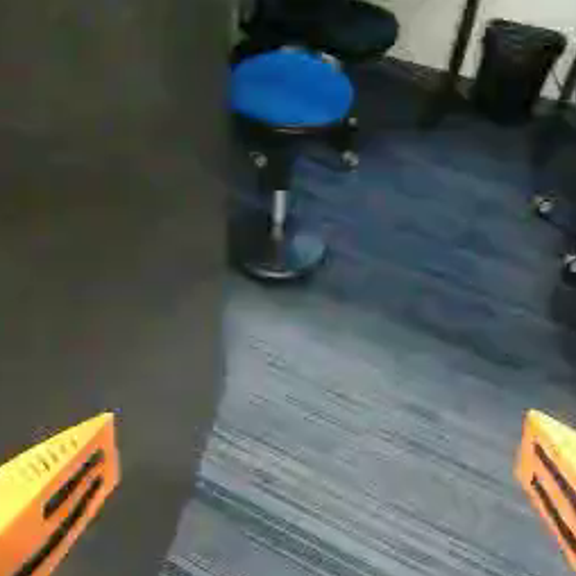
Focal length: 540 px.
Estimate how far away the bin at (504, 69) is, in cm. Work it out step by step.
True size ≈ 32.1 cm
Edges: (479, 61), (543, 83)
Apparent size = sqrt((543 - 479)^2 + (83 - 61)^2) = 68 px
Depth = focal length * true size / apparent size = 540 * 32.1 / 68 = 254.9 cm
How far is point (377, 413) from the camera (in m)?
1.302
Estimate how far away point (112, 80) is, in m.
0.441
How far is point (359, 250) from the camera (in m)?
1.783
